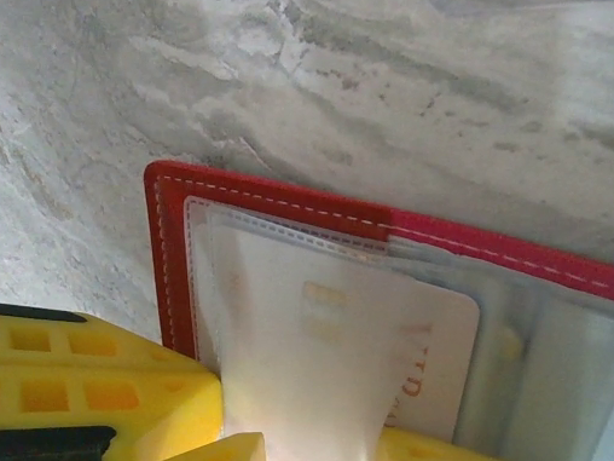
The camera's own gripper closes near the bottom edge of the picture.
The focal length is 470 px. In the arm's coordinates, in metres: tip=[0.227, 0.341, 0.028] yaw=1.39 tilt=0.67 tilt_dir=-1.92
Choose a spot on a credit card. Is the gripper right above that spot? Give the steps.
Credit card: pixel (423, 345)
Where the gripper would land: (350, 424)
Offset right in the image ≈ 0.015 m
Offset up in the image ≈ 0.024 m
Image right, in the arm's axes = (cos(yaw), sin(yaw)) = (cos(1.39), sin(1.39)) = (0.180, 0.984)
Image up, in the arm's axes = (-sin(yaw), cos(yaw)) = (-0.984, 0.180)
Move = offset right × image right + offset up × image up = 0.015 × (0.180, 0.984) + 0.024 × (-0.984, 0.180) = (-0.021, 0.019) m
Goal = tip + move = (0.227, 0.341) + (-0.021, 0.019) = (0.206, 0.360) m
Distance to move = √((-0.021)² + 0.019²) = 0.028 m
Lined up (within 0.02 m)? 0.028 ≥ 0.02, so no
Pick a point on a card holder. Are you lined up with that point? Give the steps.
Card holder: pixel (168, 260)
Where the gripper would land: (350, 424)
Offset right in the image ≈ -0.053 m
Offset up in the image ≈ 0.029 m
Image right, in the arm's axes = (cos(yaw), sin(yaw)) = (cos(1.39), sin(1.39)) = (0.180, 0.984)
Image up, in the arm's axes = (-sin(yaw), cos(yaw)) = (-0.984, 0.180)
Move = offset right × image right + offset up × image up = -0.053 × (0.180, 0.984) + 0.029 × (-0.984, 0.180) = (-0.038, -0.047) m
Goal = tip + move = (0.227, 0.341) + (-0.038, -0.047) = (0.189, 0.294) m
Distance to move = √((-0.038)² + (-0.047)²) = 0.060 m
Lined up (within 0.02 m)? 0.060 ≥ 0.02, so no
